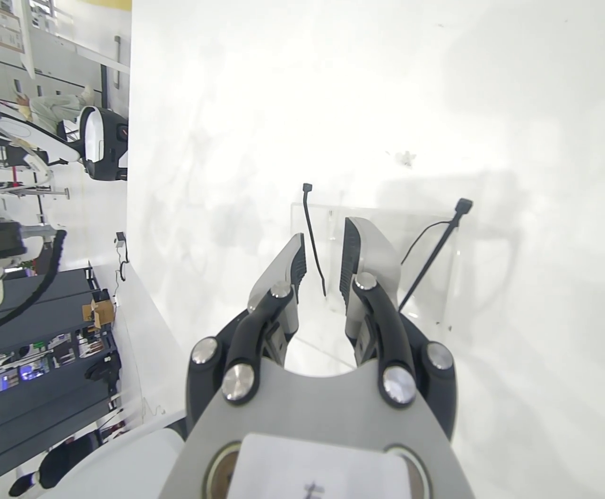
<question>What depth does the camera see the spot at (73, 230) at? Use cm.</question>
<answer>440.6 cm.</answer>
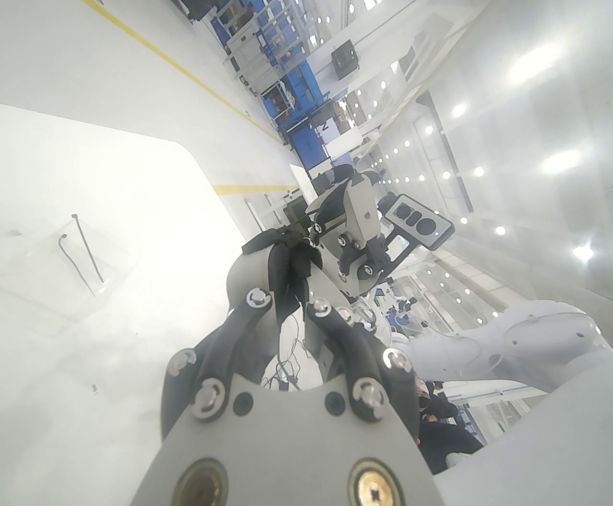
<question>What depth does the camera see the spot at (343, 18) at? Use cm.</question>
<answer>527.1 cm.</answer>
